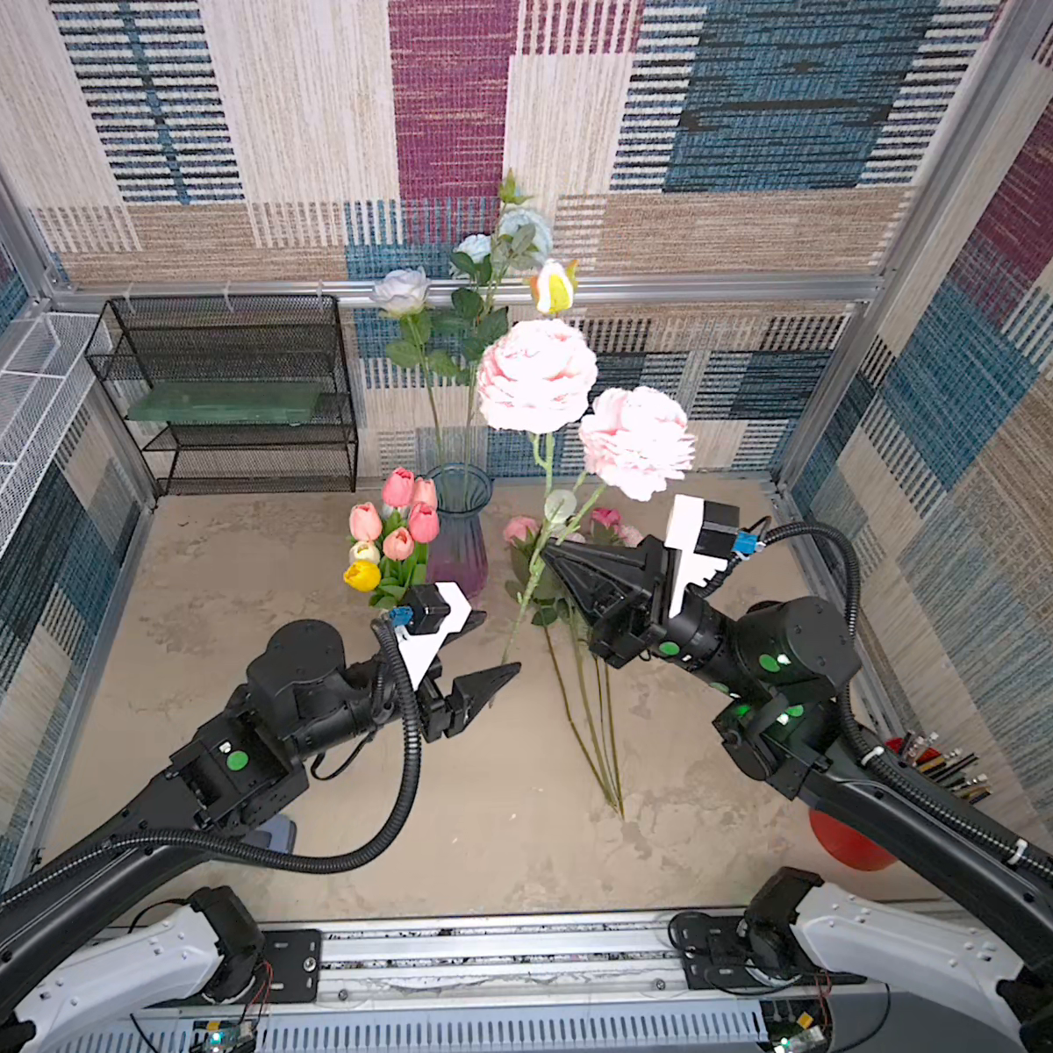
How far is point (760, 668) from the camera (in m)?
0.491
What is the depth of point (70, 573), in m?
1.021
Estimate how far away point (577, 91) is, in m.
0.773
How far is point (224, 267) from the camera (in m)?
0.938
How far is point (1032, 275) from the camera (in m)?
0.738
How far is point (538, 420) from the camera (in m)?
0.423
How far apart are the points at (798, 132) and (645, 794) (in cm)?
85.4
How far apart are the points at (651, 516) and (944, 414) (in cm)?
44.6
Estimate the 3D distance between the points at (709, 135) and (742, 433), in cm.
53.4
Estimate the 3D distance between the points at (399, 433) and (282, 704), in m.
0.783
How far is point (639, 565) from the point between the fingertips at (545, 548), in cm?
7.5
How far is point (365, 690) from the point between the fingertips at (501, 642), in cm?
14.1
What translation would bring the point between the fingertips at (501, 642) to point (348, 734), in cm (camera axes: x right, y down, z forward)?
-13.2, 6.5, -7.3
